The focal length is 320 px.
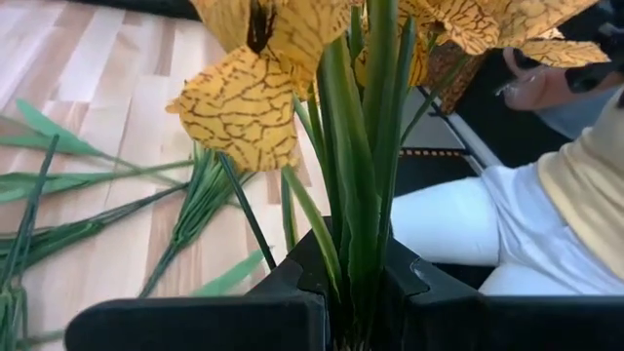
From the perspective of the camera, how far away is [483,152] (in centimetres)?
222.1

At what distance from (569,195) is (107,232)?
67.6 centimetres

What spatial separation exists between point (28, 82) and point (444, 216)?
70.5 cm

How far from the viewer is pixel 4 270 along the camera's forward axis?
0.243 meters

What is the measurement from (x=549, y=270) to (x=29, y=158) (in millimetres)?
756

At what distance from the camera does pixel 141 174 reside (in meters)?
0.348

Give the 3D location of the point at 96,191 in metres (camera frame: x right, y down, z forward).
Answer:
(-0.223, 0.013, 0.318)

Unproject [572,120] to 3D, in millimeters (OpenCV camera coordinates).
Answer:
(1372, -310, 1663)

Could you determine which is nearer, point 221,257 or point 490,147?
point 221,257

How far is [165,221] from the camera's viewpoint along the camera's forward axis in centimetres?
31.6

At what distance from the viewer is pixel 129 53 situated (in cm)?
50.0

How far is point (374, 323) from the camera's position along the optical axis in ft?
0.254

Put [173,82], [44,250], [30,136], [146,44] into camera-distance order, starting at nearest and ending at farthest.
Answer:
[44,250], [30,136], [173,82], [146,44]

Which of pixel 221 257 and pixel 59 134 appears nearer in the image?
pixel 221 257

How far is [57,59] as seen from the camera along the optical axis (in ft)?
1.453

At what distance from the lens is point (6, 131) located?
13.40 inches

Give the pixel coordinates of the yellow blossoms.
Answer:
(244, 107)

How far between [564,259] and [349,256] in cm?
61.7
